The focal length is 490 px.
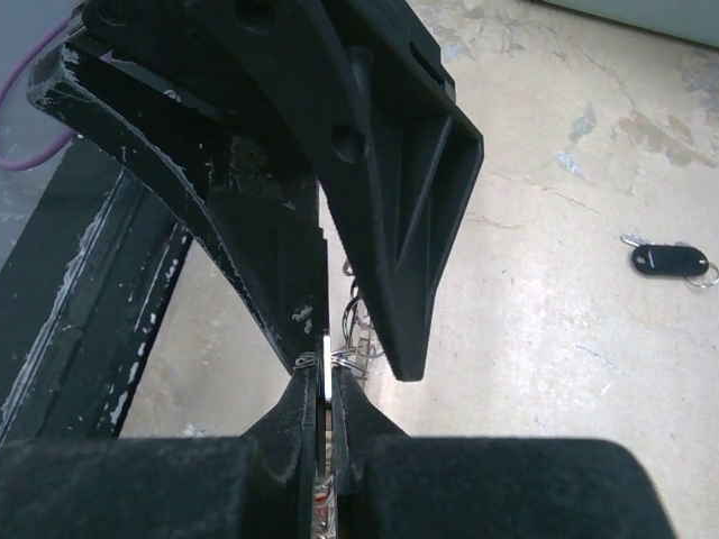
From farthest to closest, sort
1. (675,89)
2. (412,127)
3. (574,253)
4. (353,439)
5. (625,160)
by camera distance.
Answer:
(675,89) → (625,160) → (574,253) → (412,127) → (353,439)

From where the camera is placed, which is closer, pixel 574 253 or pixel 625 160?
pixel 574 253

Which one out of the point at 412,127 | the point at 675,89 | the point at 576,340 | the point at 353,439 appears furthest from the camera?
the point at 675,89

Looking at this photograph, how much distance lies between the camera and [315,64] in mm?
95

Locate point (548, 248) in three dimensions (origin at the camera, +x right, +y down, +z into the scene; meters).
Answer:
(0.127, -0.014, 0.337)

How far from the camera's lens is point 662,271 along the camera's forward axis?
12.97 inches

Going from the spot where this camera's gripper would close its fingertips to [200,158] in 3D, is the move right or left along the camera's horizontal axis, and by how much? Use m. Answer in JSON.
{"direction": "left", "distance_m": 0.036}

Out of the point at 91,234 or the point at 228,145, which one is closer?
the point at 228,145

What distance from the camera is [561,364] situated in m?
0.305

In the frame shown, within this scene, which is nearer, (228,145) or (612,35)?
(228,145)

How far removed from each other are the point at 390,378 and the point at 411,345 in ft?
0.524

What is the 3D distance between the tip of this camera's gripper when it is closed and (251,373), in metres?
0.160

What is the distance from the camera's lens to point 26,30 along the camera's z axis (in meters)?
0.391

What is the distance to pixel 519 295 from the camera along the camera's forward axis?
1.057 feet

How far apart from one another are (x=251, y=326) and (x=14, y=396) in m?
0.145

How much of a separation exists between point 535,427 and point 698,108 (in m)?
0.290

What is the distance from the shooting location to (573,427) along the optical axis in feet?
0.951

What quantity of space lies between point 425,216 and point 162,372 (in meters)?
0.214

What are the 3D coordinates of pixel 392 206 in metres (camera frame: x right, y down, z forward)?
(0.009, -0.017, 0.133)

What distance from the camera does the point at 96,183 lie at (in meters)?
0.335

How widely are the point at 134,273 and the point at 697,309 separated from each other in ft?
1.203

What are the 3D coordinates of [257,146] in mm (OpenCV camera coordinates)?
(-33, -40, 157)

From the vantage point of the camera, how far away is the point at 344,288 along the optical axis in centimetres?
31.2

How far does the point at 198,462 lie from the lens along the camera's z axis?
33mm

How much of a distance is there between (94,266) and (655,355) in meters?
0.362

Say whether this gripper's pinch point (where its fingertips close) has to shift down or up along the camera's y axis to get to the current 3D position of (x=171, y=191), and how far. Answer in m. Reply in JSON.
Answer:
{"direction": "up", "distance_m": 0.052}

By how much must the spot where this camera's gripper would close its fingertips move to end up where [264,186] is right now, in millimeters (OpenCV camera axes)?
(-21, -55, 11)
